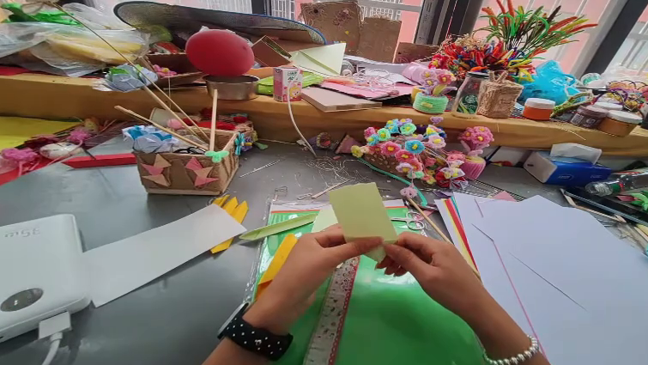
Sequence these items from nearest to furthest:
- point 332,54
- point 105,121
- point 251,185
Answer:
point 251,185 < point 105,121 < point 332,54

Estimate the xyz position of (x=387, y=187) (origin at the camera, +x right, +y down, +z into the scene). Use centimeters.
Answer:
(11.8, 1.4, 50.1)

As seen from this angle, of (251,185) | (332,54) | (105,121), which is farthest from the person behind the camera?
(332,54)

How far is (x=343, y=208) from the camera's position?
288 mm

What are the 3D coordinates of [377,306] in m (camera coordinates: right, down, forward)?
(0.062, 0.174, 0.335)

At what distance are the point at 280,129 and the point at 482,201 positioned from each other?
48.5 cm

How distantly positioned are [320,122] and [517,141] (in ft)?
1.441

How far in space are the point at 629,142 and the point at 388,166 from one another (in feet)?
1.811

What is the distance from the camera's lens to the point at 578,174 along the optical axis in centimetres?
50.6

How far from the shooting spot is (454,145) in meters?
0.586

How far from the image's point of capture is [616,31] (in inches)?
28.33

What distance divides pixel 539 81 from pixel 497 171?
36.9 centimetres

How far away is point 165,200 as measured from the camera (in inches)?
18.08

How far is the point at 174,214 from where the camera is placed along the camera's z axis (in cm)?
44.0

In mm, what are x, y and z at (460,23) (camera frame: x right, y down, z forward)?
(494, -780, 801)

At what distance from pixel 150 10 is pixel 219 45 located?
1.529 ft

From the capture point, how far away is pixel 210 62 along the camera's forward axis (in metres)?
0.515

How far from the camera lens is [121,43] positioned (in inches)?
27.81

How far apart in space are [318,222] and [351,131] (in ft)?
0.946

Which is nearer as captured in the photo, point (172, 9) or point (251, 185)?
point (251, 185)

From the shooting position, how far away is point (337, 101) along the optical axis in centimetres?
52.5

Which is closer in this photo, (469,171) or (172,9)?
(469,171)
